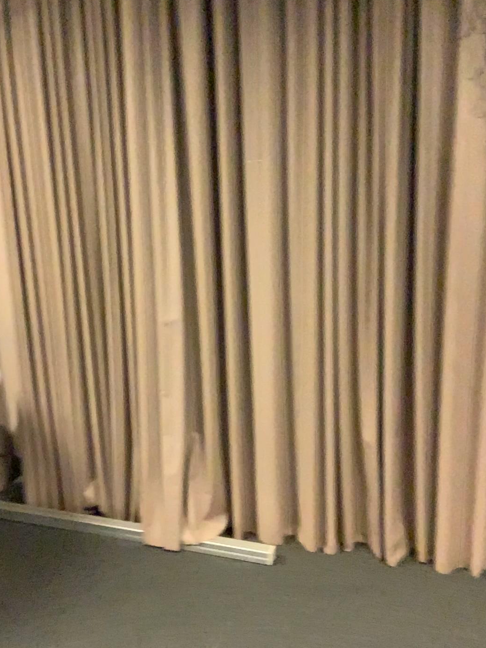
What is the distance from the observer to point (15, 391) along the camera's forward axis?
294 centimetres

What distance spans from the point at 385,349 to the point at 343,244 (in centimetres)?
38

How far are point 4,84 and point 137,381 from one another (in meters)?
1.15

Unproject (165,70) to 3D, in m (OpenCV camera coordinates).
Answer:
(-0.25, -0.83, 2.40)

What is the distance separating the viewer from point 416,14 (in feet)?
7.08

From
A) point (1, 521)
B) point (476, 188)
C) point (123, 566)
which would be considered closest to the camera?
point (476, 188)

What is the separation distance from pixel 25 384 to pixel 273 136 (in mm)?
1366

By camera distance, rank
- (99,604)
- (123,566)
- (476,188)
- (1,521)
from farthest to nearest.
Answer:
(1,521), (123,566), (99,604), (476,188)

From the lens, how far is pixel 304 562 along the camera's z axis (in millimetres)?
2647

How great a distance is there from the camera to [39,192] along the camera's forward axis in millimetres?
2639

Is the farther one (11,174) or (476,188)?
(11,174)

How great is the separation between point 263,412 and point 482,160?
1.11m

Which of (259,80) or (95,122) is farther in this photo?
(95,122)

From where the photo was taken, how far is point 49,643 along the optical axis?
225cm

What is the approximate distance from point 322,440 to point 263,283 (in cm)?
61

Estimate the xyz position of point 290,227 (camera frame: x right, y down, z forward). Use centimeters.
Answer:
(16, -32, 246)

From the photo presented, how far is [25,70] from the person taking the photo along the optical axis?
8.32ft

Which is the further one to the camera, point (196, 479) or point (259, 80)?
point (196, 479)

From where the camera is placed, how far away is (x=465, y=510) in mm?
2512

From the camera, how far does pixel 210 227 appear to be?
2507 millimetres

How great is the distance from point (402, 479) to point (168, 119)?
1.48 meters

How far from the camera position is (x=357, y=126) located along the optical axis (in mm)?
2314

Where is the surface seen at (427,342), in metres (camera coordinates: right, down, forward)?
(0.60, 0.06, 2.45)
